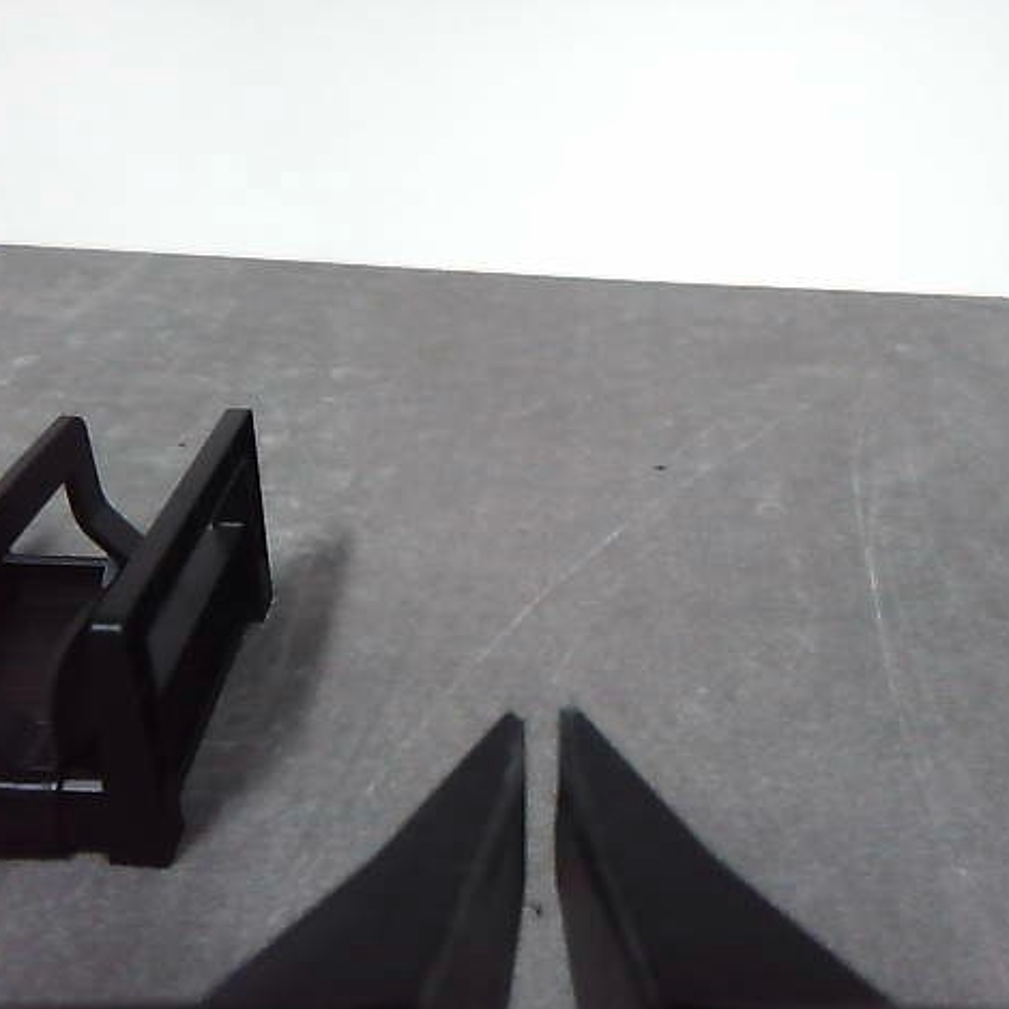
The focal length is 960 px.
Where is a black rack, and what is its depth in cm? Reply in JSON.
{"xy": [95, 685], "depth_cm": 22.2}
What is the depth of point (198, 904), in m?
0.247
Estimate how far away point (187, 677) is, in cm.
27.7
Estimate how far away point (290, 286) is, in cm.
66.3
